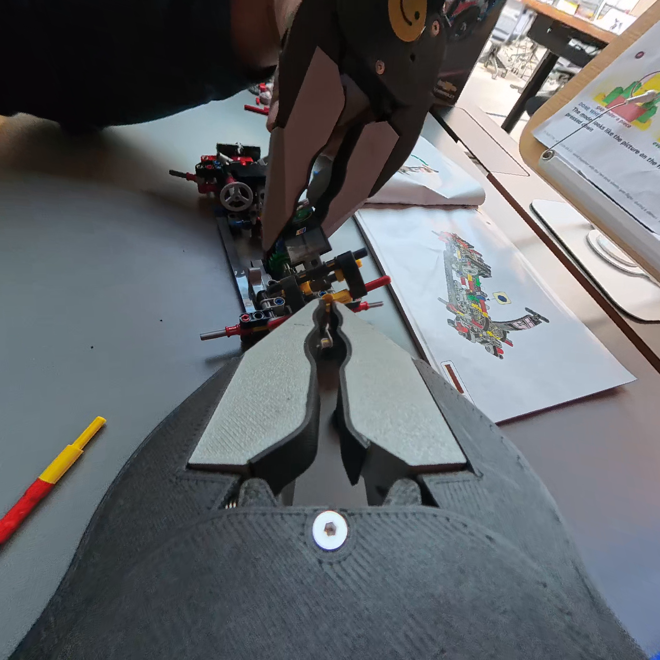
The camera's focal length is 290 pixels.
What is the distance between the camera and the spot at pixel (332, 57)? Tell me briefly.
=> I'd say 5.7 inches.
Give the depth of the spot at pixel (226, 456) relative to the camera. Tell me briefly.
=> Approximately 2.6 inches.
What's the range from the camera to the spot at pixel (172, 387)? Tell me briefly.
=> The depth is 6.5 inches.
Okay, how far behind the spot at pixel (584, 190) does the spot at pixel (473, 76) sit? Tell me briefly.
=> The gap is 125.4 inches.
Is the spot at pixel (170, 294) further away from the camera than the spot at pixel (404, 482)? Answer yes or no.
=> Yes.
